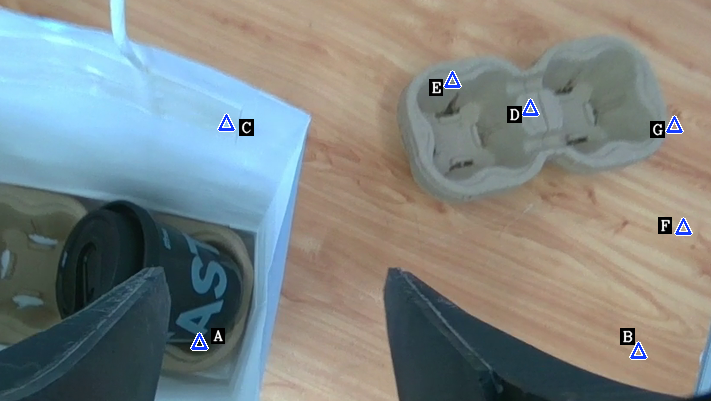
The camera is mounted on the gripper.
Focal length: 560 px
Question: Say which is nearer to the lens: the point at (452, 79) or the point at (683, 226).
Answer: point at (452, 79)

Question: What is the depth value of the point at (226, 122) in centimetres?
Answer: 21.7

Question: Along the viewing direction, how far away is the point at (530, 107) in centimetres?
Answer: 45.1

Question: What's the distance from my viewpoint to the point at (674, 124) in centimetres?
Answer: 56.4

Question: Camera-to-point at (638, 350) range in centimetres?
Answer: 50.8

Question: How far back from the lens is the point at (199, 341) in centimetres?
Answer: 36.8

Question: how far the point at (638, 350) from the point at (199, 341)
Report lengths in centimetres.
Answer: 37.5

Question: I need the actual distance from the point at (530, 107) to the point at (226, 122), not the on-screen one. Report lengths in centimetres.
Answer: 30.0

